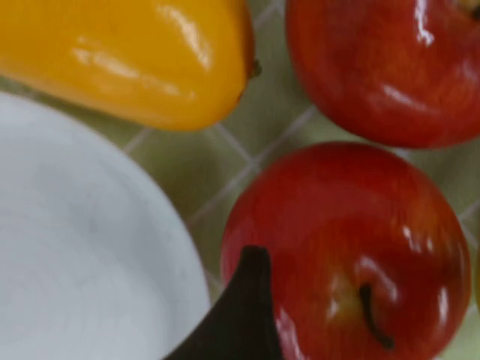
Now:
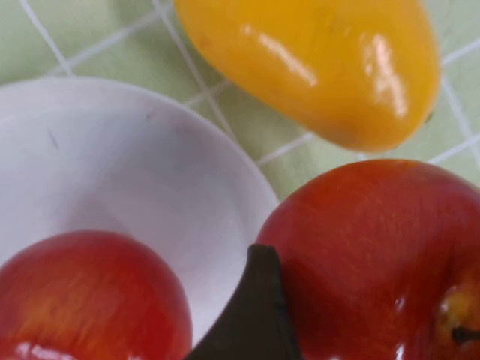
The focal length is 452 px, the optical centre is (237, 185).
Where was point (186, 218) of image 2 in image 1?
[46, 248]
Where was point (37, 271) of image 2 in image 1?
out of view
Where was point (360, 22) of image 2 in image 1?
out of view
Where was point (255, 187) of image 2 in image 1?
[108, 198]
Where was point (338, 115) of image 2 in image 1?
[129, 105]
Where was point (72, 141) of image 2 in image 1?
out of view
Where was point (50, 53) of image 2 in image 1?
out of view
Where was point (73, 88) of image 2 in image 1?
out of view
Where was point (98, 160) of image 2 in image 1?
out of view
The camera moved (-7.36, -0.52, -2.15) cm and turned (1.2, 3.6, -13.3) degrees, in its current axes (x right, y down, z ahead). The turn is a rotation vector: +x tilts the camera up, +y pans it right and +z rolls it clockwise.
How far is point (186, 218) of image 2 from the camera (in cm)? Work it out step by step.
In image 1: (46, 248)
Lens distortion: small
With the camera's turn undone = (46, 248) rotated by (-1.2, -3.6, 13.3) degrees = (0, 209)
Shift in x = 0 − 186 = -186 px
Pixels from centre = 0 − 237 = -237 px
Depth = (focal length × move right − pixels from centre × move ahead) ÷ shift = (452 × (-7.36) − (-237) × (-2.15)) ÷ (-186) = (-3326.72 − 509.55) ÷ (-186) = -3836.27 ÷ (-186) = 20.6 cm
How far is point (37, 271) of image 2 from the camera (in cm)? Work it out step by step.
In image 1: out of view, so can't triangulate
Depth ≈ 14.2 cm
